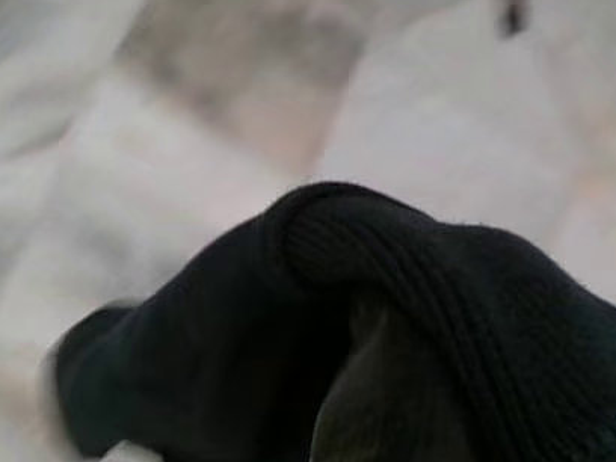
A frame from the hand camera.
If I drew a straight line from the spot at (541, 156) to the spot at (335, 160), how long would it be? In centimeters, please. 26.6 centimeters
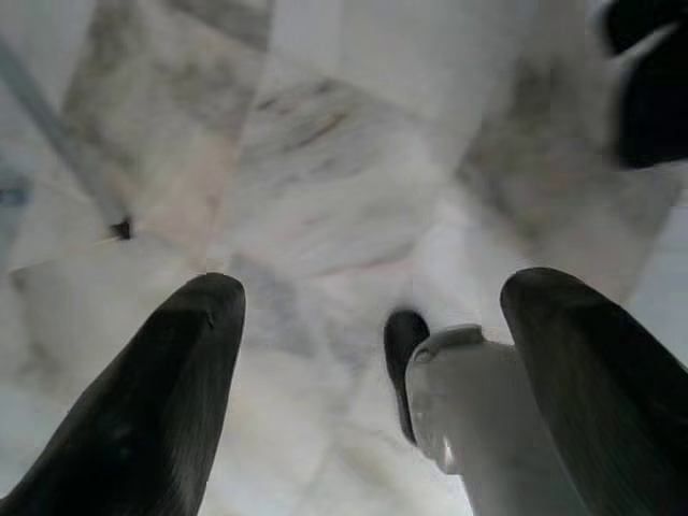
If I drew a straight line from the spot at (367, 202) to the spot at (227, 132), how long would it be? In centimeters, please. 24.4 centimeters
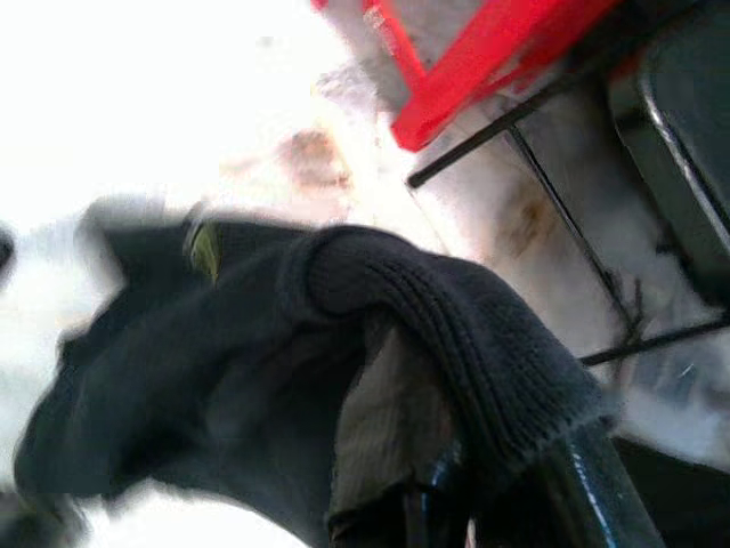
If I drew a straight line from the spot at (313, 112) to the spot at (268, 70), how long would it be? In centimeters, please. 9.2 centimeters
